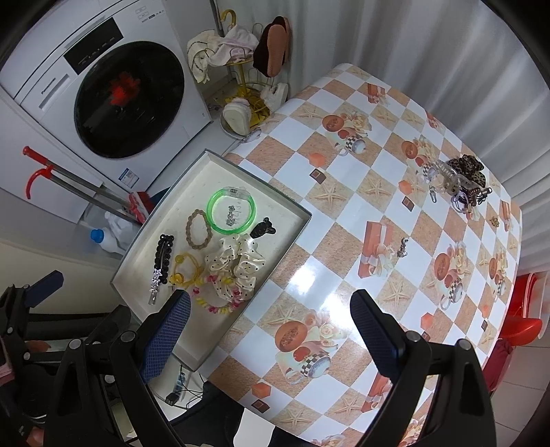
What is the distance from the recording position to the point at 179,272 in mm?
310

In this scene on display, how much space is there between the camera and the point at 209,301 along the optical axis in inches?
11.77

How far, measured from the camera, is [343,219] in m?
0.323

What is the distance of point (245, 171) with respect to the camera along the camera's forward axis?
313mm

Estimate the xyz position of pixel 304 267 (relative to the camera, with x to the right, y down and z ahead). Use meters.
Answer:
(0.052, 0.049, 0.310)

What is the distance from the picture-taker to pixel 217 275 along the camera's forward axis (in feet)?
0.922

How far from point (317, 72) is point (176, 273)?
885 mm

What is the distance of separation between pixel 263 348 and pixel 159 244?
0.767 ft

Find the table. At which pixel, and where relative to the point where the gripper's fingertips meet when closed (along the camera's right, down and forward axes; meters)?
(344, 213), offset (0.119, -0.070, 0.197)

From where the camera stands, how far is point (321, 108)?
379 millimetres

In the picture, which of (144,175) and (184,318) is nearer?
(184,318)

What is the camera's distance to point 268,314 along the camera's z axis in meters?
0.297

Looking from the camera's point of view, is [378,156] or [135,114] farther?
[135,114]

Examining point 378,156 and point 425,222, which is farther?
point 378,156

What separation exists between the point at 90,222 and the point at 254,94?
3.476 feet

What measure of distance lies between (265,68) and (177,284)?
789mm

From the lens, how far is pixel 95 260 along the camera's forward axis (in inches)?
23.54

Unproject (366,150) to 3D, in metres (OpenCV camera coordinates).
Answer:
(0.187, -0.161, 0.353)
